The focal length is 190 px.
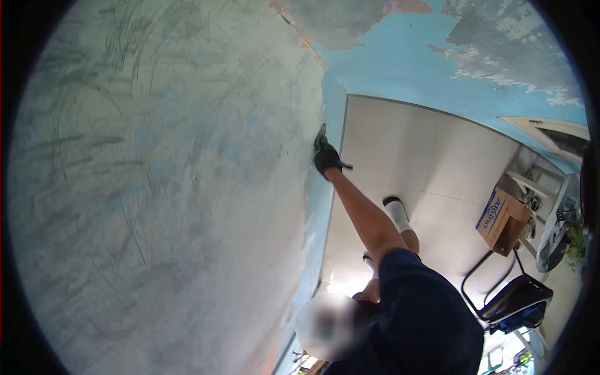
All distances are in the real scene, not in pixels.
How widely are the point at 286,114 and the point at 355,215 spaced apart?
0.922 feet

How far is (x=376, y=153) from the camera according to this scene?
1.07 meters

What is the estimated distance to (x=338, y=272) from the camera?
1634mm

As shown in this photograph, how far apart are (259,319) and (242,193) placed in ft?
1.29

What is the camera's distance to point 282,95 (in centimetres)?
32.2

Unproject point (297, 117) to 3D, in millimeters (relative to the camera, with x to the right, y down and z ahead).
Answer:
(-8, -162, 411)

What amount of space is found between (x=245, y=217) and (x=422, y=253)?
1.43 meters

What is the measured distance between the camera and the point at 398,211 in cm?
112.0

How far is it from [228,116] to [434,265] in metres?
1.69

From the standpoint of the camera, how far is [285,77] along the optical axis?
311mm

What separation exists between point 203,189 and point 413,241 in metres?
0.95

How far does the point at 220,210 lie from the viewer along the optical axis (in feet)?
0.78

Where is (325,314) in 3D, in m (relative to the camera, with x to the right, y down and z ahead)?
(0.234, 1.246, 1.617)

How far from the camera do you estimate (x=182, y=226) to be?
17.7 cm

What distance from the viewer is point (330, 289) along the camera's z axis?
1.61 m

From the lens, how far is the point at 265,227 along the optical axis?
38.4cm

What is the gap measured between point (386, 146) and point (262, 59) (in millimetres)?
967

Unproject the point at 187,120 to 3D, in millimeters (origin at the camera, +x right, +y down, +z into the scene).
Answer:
(-111, -68, 154)
